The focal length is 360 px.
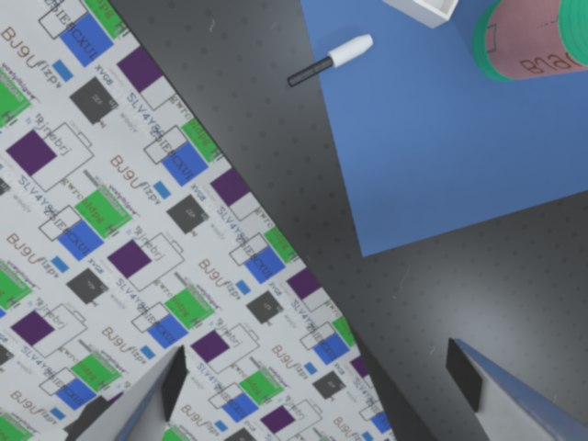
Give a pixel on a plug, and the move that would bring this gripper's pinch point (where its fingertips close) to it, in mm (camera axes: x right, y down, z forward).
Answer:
[333, 59], offset (15, -151, 76)

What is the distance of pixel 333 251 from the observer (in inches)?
10.47

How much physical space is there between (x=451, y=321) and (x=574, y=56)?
0.199 meters

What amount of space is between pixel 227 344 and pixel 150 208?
1.671 feet

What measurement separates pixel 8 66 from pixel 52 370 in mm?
910

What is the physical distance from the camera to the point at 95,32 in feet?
3.008

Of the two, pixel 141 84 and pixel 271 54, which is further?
pixel 141 84

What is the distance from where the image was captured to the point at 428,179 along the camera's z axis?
0.841 ft

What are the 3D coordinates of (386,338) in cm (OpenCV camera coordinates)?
(7.4, 9.5, 29.1)

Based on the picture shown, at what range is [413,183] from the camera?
0.840 ft

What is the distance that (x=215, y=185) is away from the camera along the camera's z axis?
1049mm

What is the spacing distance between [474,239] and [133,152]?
955 mm

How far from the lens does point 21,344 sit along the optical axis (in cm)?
113.2

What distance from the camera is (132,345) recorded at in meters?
1.167

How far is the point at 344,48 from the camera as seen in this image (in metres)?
0.219

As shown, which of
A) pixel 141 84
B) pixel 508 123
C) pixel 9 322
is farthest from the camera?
pixel 9 322

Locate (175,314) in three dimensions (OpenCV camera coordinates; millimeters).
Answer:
(-377, 299, 1150)

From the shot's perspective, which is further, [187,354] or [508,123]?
[187,354]
